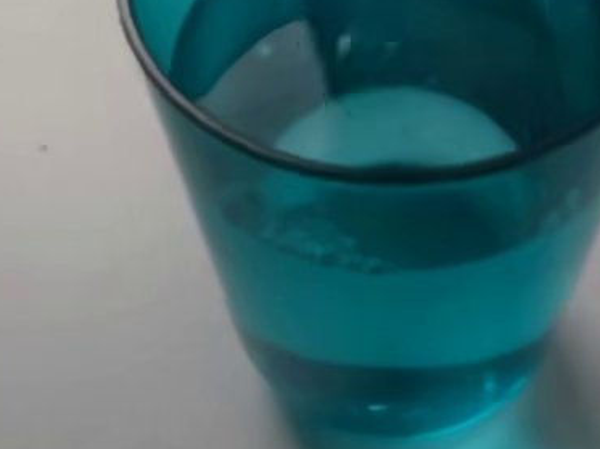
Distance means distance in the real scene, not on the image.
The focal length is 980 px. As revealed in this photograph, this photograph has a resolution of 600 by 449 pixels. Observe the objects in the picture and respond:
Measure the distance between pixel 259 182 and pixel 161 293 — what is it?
0.341 feet

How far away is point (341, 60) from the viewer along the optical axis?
6.62 inches

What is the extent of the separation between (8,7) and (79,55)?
0.03 meters

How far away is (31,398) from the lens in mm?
196

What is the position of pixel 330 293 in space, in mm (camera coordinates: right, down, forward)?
(4, 9, 127)

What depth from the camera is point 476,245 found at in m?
0.12

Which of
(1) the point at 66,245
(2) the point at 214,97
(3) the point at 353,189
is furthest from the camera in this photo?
(1) the point at 66,245

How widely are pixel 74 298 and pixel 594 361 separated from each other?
107mm

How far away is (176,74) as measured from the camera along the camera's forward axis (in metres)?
0.14

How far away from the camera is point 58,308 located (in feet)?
0.68

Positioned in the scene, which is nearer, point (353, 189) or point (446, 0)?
point (353, 189)

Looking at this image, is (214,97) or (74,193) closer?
(214,97)

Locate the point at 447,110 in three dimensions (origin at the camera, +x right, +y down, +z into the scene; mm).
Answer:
(26, -20, 172)

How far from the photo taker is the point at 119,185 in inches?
8.72

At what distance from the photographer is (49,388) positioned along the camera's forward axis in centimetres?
19.7

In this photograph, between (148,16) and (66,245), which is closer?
(148,16)

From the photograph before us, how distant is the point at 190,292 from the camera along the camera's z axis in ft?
0.68

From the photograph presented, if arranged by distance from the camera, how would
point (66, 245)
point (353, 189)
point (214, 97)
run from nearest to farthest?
point (353, 189)
point (214, 97)
point (66, 245)

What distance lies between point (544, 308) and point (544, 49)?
0.04 m

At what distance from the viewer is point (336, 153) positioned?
0.571 feet

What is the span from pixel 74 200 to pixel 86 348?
37 millimetres

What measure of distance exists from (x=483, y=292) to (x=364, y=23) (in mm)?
57

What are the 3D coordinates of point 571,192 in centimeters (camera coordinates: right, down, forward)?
(3.1, -0.4, 11.3)
